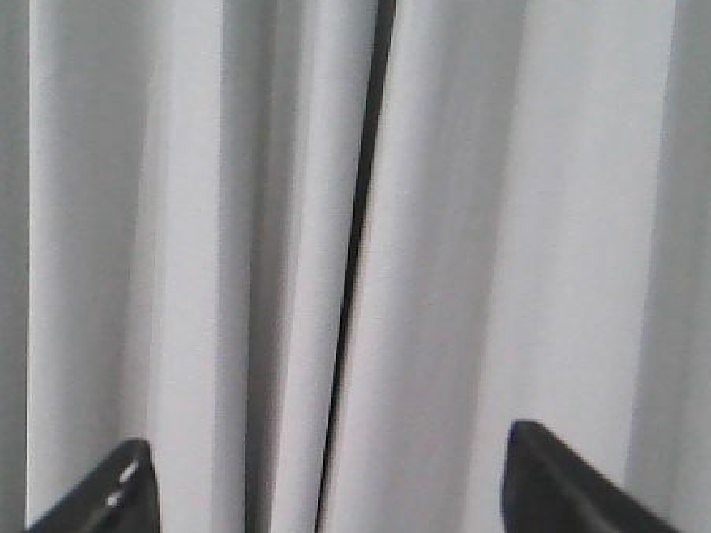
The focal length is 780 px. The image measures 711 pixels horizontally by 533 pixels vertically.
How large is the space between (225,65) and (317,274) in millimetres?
167

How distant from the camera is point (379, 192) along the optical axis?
58.5 cm

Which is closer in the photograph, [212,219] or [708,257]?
[212,219]

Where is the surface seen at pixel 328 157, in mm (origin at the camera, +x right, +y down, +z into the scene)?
(-20, -81, 578)

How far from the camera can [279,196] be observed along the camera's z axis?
629mm

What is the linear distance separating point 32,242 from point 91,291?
6.5 cm

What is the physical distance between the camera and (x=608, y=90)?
1.961ft

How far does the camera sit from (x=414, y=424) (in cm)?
63.7

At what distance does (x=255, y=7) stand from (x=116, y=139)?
0.155m

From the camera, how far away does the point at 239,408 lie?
0.627 metres

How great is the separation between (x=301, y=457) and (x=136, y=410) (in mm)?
152

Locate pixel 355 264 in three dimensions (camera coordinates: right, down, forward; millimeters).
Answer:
(0, -1, 608)

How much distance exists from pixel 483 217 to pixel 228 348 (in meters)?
0.228

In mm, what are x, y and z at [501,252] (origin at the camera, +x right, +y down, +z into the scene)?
(118, -11, 638)

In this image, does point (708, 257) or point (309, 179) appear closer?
point (309, 179)

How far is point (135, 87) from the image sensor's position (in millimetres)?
629

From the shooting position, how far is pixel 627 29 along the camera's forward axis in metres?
0.588

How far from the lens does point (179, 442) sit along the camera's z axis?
24.66 inches

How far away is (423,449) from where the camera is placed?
648mm

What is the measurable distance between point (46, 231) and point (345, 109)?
0.248 meters

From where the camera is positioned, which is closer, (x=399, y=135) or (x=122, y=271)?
(x=399, y=135)
